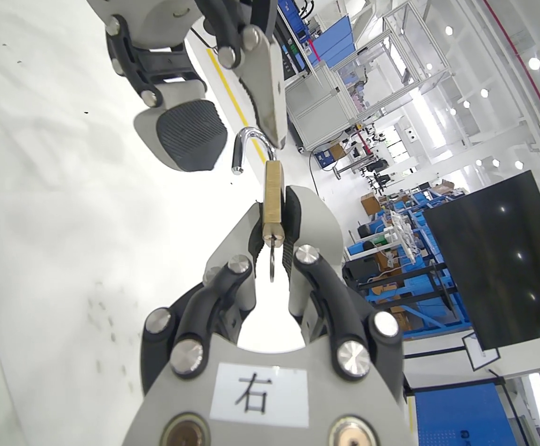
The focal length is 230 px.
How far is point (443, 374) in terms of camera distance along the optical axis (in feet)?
8.191

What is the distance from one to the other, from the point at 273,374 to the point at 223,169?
1.237 ft

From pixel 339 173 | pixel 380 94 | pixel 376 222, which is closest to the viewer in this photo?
pixel 380 94

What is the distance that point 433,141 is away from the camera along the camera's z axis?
17.873 feet

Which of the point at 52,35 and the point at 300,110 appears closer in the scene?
the point at 52,35

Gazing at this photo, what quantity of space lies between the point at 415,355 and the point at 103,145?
10.128ft

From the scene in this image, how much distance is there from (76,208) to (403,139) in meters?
6.939

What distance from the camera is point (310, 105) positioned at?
3.017 meters

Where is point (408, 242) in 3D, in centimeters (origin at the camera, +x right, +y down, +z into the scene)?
(170.8, 23.3, 276.5)

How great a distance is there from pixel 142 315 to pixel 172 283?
45mm

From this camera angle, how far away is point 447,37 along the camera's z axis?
185.42 inches

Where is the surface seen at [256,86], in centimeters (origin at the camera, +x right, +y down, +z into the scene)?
(-0.6, -7.0, 11.0)

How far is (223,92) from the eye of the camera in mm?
2065

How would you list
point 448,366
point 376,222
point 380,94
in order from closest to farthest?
1. point 448,366
2. point 380,94
3. point 376,222

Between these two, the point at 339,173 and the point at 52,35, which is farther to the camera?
the point at 339,173

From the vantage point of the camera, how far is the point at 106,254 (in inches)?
8.26

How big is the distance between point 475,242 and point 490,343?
0.895 meters

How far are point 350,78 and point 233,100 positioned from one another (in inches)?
72.16

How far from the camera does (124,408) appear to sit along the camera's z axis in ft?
0.598

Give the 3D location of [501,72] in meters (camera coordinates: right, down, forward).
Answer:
(4.677, -2.992, 3.977)

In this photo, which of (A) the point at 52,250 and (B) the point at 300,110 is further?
(B) the point at 300,110

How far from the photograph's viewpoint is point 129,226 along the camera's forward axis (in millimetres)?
237

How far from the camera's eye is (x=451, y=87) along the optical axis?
16.322 ft
